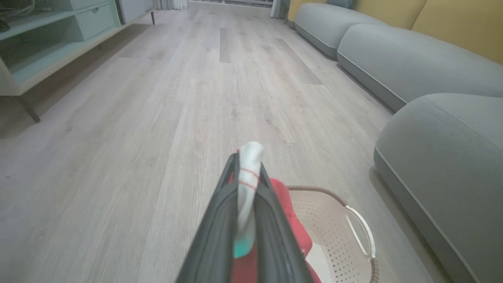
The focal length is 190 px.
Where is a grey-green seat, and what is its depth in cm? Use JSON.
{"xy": [439, 151], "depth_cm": 47.2}
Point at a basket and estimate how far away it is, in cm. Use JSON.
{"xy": [343, 263], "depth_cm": 42.7}
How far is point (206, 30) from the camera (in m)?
2.337
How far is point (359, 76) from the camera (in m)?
1.408
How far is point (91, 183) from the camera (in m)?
0.617
